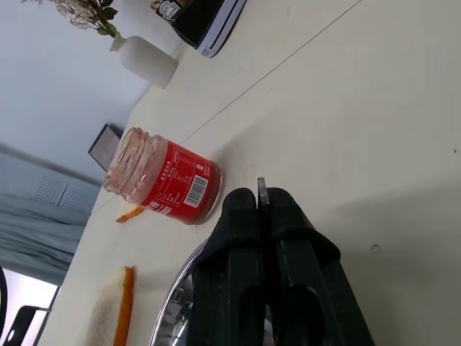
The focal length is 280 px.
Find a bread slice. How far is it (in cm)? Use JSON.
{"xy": [109, 324], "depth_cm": 29.5}
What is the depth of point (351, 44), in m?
0.173
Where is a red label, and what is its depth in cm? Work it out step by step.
Pixel: (180, 191)
Edge pixels: (167, 215), (195, 153)
Apparent span = √((195 − 167)² + (215 − 153)²) = 68 px
Real span ≈ 5.4 cm
Distance from the camera = focal length × real span ÷ apparent span = 280 × 5.4 ÷ 68 = 22.2 cm
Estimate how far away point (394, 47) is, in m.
0.143
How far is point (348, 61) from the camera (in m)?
0.169
